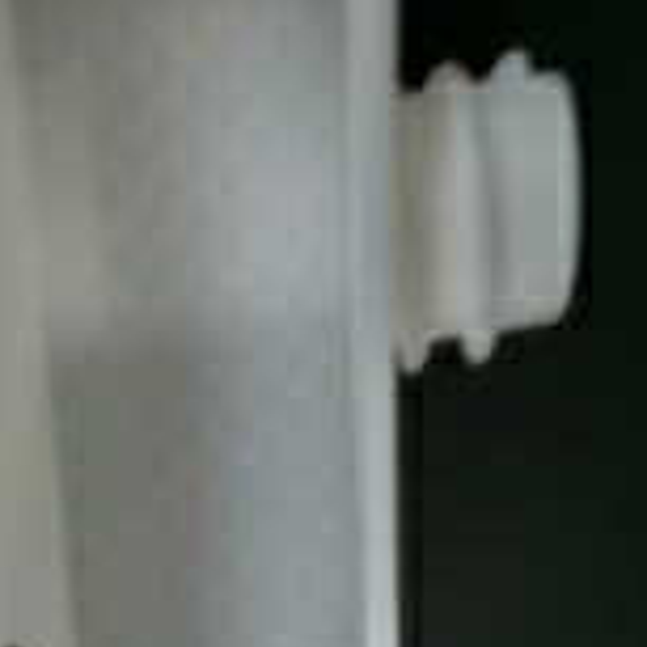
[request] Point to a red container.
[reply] No red container in this image
